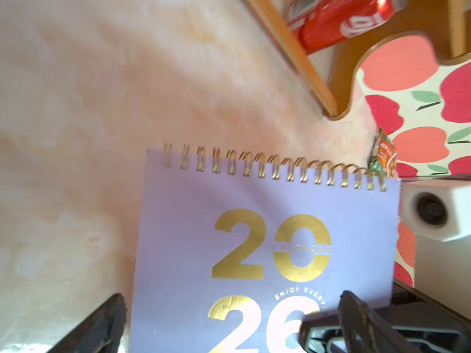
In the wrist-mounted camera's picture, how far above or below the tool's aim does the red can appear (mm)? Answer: 133 mm up
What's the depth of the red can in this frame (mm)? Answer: Approx. 234 mm
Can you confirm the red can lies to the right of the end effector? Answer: Yes
